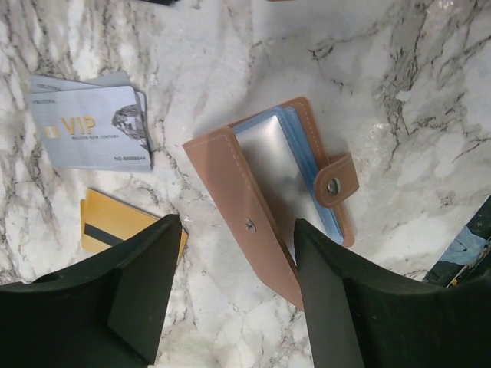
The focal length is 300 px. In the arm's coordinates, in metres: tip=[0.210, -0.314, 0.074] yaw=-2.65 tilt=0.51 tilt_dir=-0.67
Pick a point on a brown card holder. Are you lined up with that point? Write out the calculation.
Brown card holder: pixel (215, 155)
Where the gripper would land: (257, 180)
Gap right in the picture ≈ -0.018 m
Gap up in the picture ≈ 0.026 m
Picture right, in the arm's axes = (cos(yaw), sin(yaw)) = (cos(-2.65), sin(-2.65)) = (-0.882, -0.472)
Picture up, in the arm's axes = (-sin(yaw), cos(yaw)) = (0.472, -0.882)
Move = gap right × picture right + gap up × picture up = -0.018 × (-0.882, -0.472) + 0.026 × (0.472, -0.882) = (0.028, -0.014) m
Goal = tip + move = (0.210, -0.314) + (0.028, -0.014) = (0.238, -0.328) m
Length of the move = √(0.028² + (-0.014)²) = 0.031 m
Lined up (within 0.02 m)? 0.031 ≥ 0.02, so no
